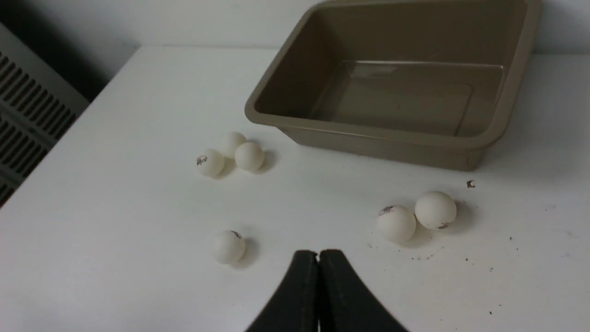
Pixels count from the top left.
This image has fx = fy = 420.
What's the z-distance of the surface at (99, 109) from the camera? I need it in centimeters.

about 84.6 cm

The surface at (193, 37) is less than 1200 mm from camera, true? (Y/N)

Y

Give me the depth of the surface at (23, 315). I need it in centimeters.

about 59.0 cm

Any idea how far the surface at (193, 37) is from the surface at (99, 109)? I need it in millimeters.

about 239 mm

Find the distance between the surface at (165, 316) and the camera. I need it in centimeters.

about 50.2 cm

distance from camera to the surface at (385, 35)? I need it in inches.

about 22.9 in

